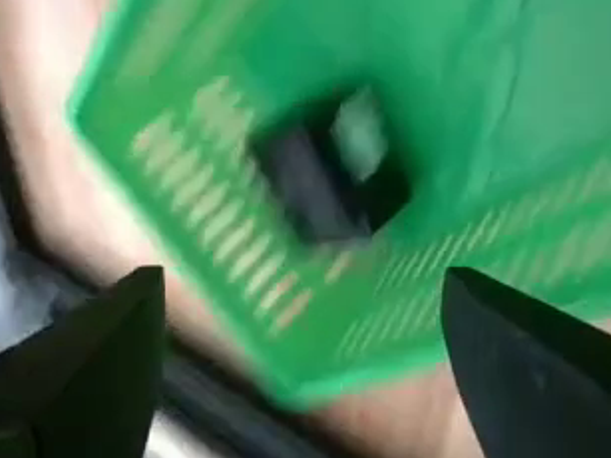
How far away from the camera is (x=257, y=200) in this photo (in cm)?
21.1

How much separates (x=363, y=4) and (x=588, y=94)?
6.3cm

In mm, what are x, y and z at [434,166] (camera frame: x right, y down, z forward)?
(38, -19, 194)

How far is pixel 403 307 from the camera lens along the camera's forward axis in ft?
0.602

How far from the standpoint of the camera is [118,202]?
0.322 metres

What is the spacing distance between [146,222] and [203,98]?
44mm

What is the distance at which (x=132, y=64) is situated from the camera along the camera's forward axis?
182 mm

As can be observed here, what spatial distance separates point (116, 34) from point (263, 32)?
0.056 metres

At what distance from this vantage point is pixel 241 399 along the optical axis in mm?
338

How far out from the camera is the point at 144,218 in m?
0.198

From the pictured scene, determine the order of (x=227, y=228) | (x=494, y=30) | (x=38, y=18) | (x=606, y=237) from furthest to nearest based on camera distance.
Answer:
(x=38, y=18) → (x=227, y=228) → (x=494, y=30) → (x=606, y=237)

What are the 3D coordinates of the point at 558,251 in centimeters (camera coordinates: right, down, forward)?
(5.3, 0.5, 14.2)

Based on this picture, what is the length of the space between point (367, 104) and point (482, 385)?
0.117 meters

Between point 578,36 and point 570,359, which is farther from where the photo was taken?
point 578,36

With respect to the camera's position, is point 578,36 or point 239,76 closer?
point 578,36

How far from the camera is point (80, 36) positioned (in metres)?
0.264

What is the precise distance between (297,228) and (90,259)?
8.47 inches

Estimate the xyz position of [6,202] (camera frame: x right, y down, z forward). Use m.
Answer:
(-0.180, -0.016, 0.373)

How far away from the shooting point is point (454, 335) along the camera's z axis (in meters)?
0.105

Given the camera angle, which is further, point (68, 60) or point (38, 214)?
point (38, 214)

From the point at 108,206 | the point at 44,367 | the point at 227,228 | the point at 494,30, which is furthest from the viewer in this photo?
the point at 108,206

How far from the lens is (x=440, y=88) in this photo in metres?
0.180

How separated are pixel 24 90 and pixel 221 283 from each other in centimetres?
18.8
